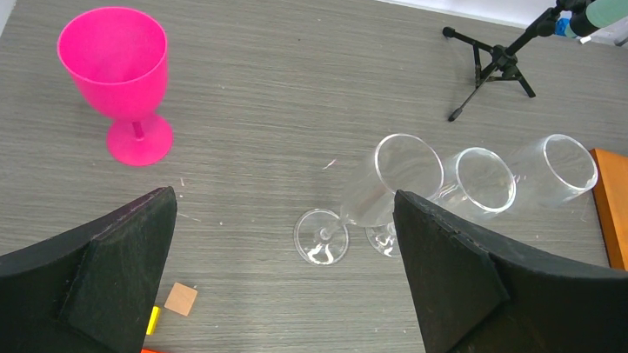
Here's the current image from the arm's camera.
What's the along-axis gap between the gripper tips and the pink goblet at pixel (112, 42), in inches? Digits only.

8.6

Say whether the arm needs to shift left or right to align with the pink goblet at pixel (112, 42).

left

